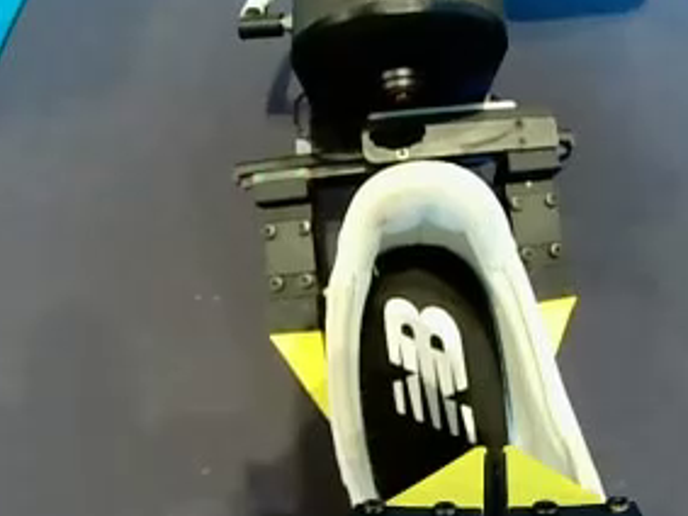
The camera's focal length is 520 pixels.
What depth would a depth sensor at the camera report for the insole at <433, 368>? 19.6 cm
Length of the straight line joining the insole at <433, 368> and pixel <582, 247>? 11.5 cm
From the viewpoint of this shot, is pixel <582, 247> under 50 cm away? yep
